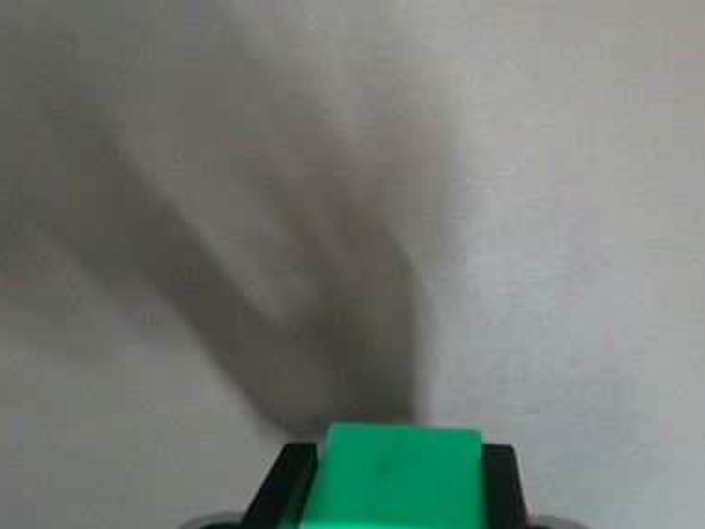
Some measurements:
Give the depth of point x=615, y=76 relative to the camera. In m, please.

0.167 m.

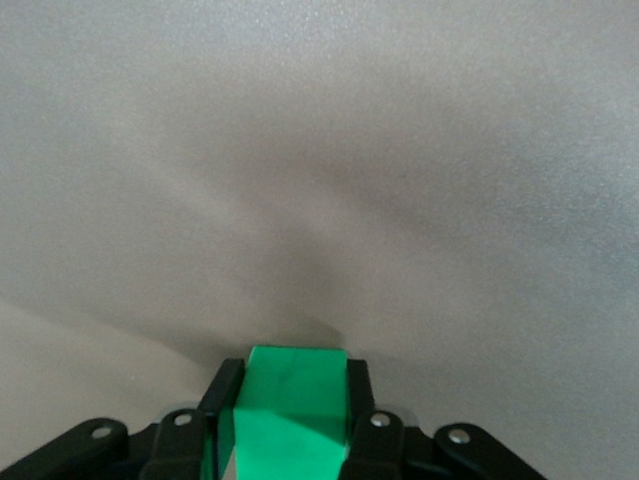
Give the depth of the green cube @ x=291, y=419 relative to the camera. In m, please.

0.130 m.

